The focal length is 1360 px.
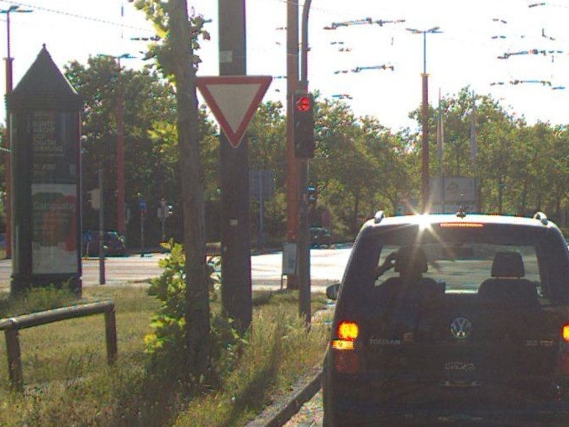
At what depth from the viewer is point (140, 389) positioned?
1112 cm

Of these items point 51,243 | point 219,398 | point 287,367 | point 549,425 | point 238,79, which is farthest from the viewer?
point 51,243

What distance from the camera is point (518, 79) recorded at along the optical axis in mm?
36384

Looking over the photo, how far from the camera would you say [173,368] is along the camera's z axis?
11439 millimetres

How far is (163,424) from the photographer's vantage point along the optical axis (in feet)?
30.6

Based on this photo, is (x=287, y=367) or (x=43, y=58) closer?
(x=287, y=367)

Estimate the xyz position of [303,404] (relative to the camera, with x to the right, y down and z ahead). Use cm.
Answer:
(17, 158, 1182)

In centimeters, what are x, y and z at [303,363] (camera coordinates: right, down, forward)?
(20, 149, 1416)

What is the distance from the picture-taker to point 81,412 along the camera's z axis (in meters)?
9.27

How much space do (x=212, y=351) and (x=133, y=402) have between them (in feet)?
8.93

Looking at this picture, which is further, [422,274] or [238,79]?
[238,79]

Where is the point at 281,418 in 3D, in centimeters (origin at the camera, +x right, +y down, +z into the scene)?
(-2, 151, 1058)

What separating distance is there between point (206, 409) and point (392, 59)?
22.9m

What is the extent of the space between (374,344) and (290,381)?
15.4 ft

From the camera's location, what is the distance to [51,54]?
31479 millimetres

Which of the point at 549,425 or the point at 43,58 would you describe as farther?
the point at 43,58

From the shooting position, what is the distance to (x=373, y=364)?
800 centimetres

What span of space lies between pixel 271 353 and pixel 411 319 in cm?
597

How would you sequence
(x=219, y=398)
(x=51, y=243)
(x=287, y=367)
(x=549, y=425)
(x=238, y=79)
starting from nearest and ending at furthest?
(x=549, y=425) < (x=219, y=398) < (x=287, y=367) < (x=238, y=79) < (x=51, y=243)

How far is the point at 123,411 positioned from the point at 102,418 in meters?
0.15

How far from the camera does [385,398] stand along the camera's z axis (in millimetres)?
7989

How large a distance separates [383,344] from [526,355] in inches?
33.4

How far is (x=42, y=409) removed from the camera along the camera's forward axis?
29.9 feet
